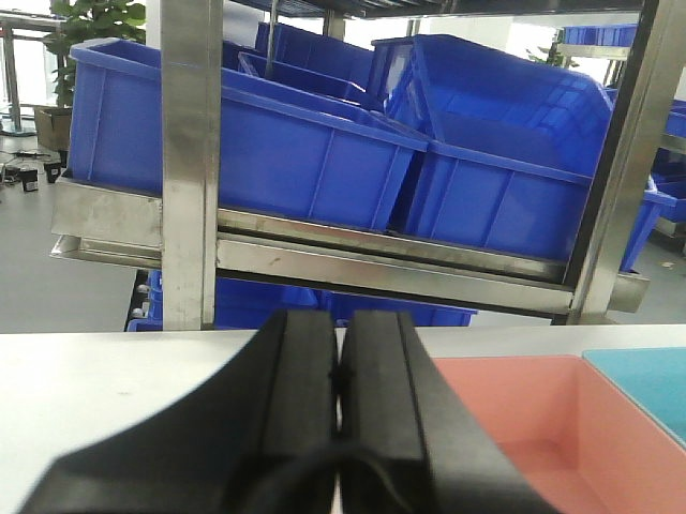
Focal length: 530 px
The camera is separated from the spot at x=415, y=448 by 6.9 cm.
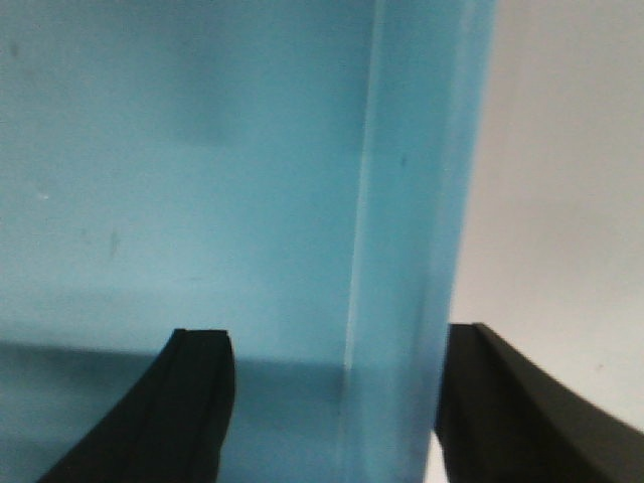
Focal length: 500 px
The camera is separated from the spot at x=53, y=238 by 17.2 cm.
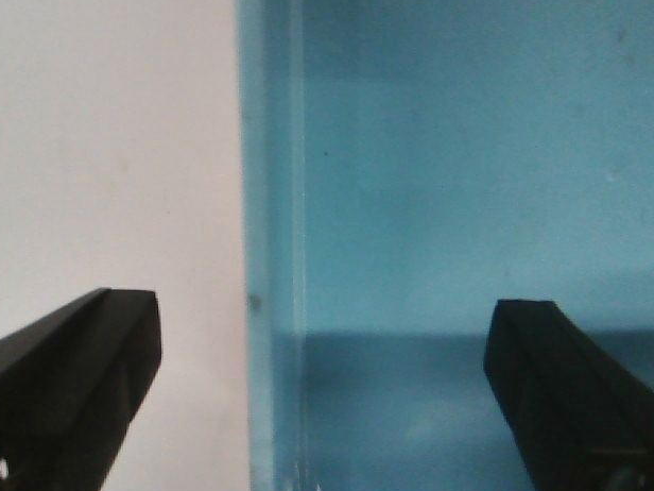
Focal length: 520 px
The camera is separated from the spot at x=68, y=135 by 18.7 cm.
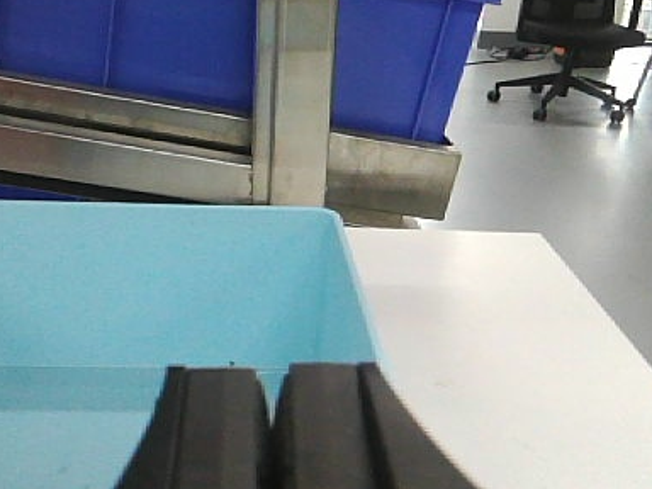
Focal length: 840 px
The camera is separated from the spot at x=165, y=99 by 71.0 cm.
